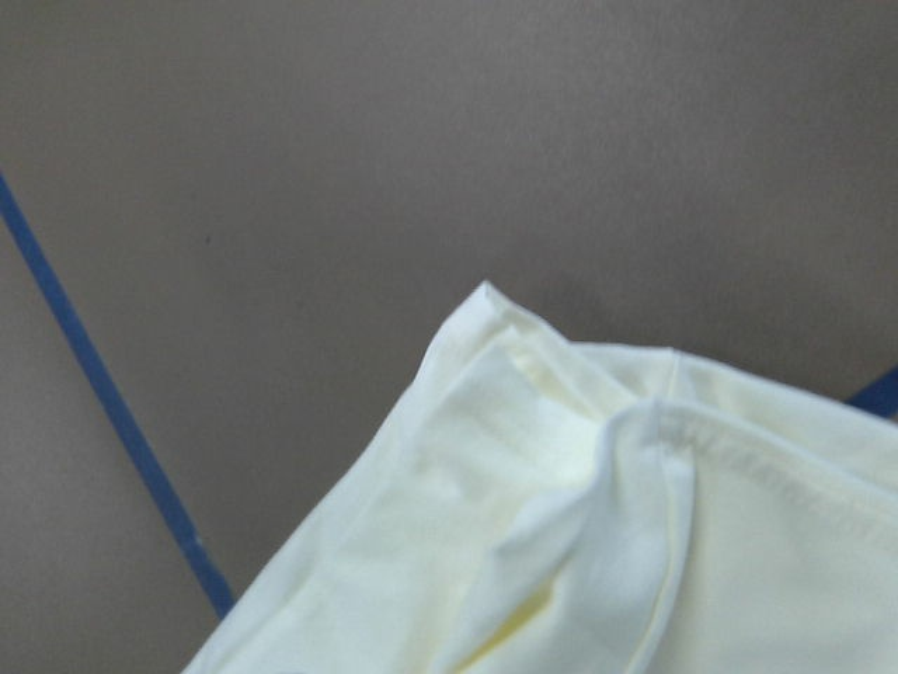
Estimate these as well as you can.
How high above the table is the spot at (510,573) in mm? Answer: The spot at (510,573) is 21mm above the table.
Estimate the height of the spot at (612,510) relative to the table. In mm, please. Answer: The spot at (612,510) is 18mm above the table.
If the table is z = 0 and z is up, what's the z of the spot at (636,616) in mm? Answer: Measured up from the table, the spot at (636,616) is at 21mm.
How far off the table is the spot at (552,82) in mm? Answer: Measured up from the table, the spot at (552,82) is at 0mm.
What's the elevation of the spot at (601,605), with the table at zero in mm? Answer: The spot at (601,605) is 21mm above the table.
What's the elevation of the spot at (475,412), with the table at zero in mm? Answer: Relative to the table, the height of the spot at (475,412) is 15mm.
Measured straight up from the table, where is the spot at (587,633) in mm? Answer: Relative to the table, the height of the spot at (587,633) is 21mm.
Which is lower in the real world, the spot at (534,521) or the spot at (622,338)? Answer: Of the spot at (534,521) and the spot at (622,338), the spot at (622,338) is lower.
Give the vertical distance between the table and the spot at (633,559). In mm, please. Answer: Relative to the table, the height of the spot at (633,559) is 18mm.
